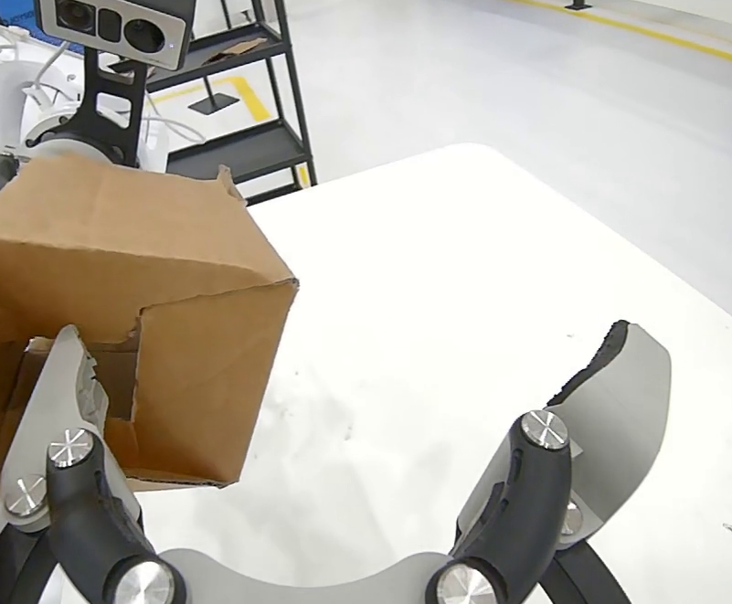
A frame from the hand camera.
the point at (474, 237) further than 1 foot from cam
True or false?
True.
Can you estimate how far the point at (442, 159) is from the point at (474, 237) (feet)?
They're about 0.6 feet apart.
Taking 17 feet as the threshold, is the point at (626, 108) beyond it from the camera? True or false?
False.
